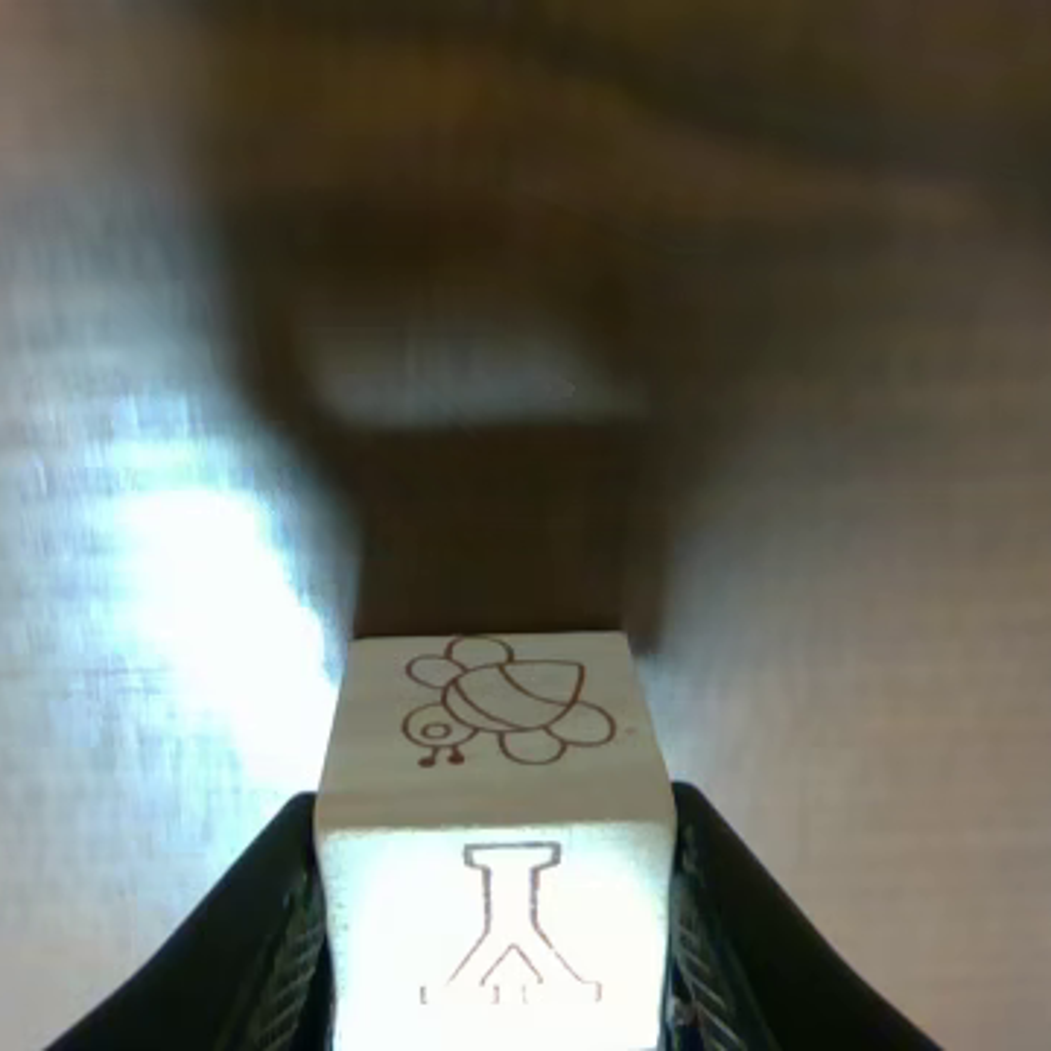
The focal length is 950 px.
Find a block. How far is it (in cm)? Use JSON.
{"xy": [497, 807], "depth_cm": 7.8}
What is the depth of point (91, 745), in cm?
11.0
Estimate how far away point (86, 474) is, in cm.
9.4
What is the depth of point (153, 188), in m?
0.082
